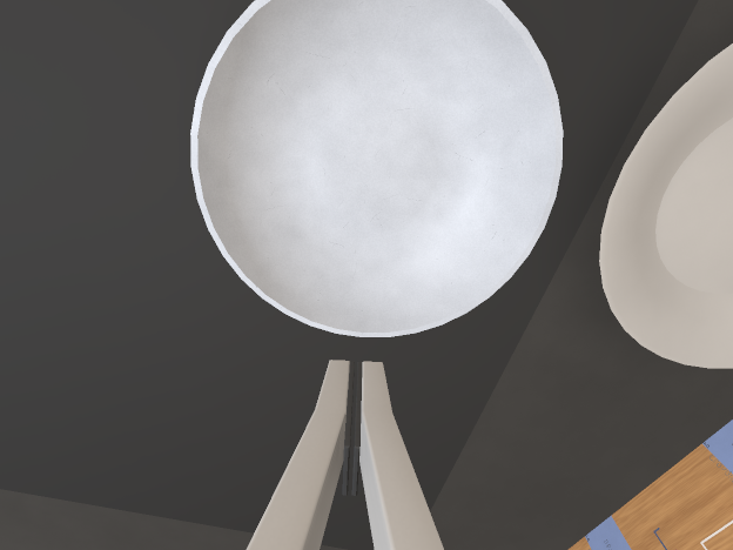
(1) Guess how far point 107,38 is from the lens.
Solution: 0.183 m
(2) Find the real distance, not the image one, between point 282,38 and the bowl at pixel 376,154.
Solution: 0.068 m
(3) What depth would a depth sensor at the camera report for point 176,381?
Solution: 0.267 m
